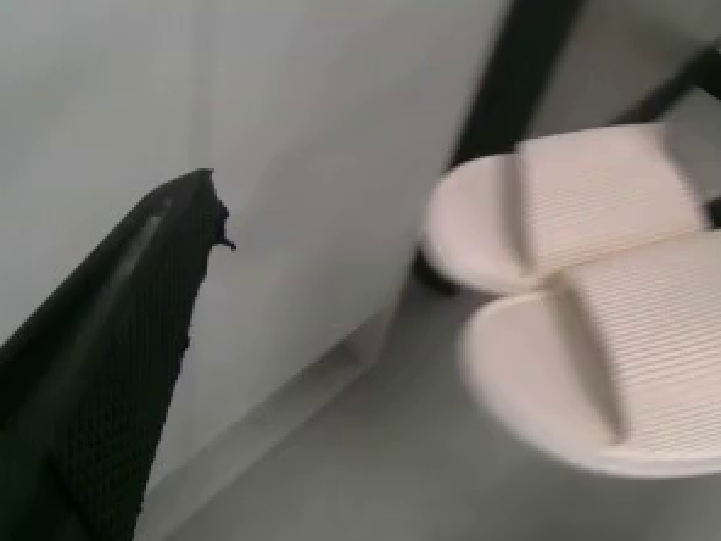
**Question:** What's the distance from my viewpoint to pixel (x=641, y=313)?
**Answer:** Around 302 millimeters

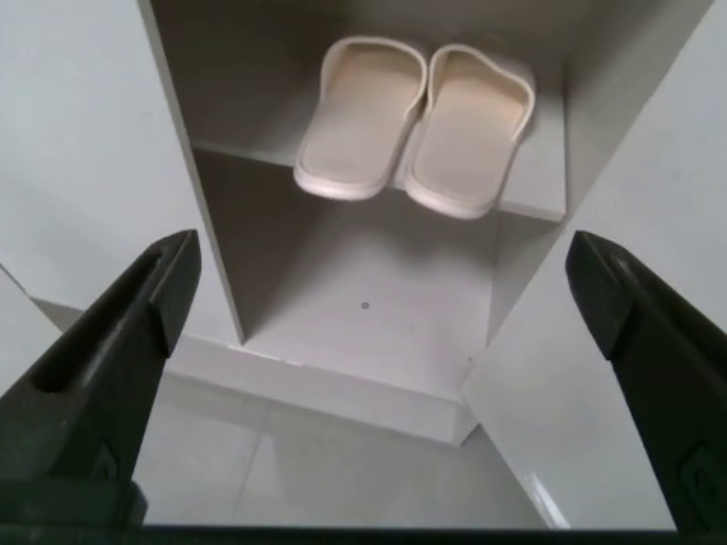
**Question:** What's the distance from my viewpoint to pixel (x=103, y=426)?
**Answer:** Around 81 millimeters

